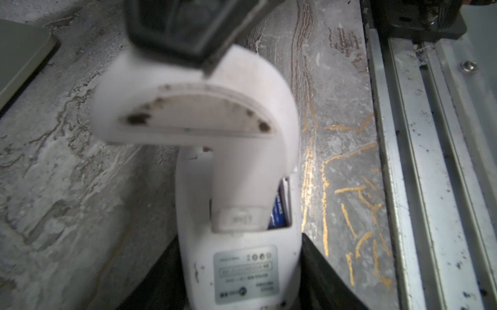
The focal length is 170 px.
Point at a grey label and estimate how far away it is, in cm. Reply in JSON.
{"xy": [246, 269], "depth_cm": 7.3}
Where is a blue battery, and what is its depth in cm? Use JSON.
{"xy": [277, 222], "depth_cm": 7.8}
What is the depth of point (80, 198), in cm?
10.8
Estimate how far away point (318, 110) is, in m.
0.132
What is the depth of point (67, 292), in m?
0.091
